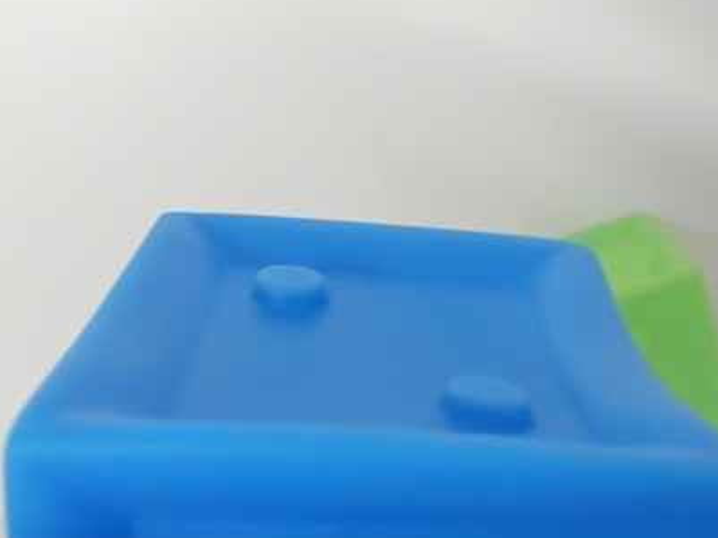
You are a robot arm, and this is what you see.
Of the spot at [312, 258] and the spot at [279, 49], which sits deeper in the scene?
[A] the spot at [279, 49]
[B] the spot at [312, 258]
A
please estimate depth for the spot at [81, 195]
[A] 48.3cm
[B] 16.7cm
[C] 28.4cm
C
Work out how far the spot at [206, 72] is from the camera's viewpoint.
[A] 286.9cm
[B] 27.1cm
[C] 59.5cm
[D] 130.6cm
B
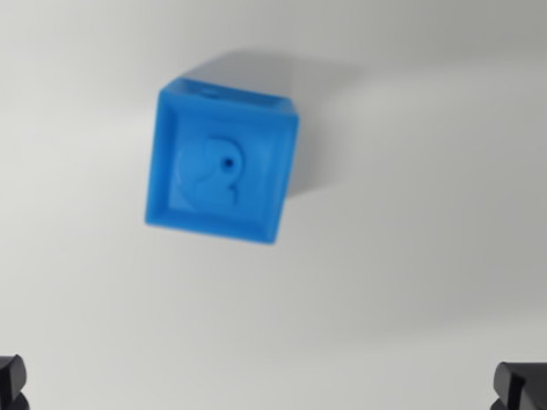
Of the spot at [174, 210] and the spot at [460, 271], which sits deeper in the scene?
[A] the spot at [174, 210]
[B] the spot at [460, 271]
B
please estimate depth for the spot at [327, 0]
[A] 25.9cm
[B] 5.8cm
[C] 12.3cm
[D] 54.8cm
A
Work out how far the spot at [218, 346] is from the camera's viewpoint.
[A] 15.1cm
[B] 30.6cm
B
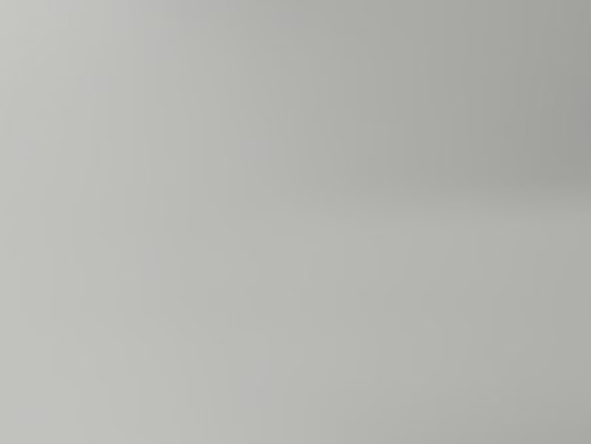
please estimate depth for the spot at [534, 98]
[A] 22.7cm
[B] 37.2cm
B
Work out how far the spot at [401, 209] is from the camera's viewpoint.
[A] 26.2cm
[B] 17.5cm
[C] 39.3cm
C
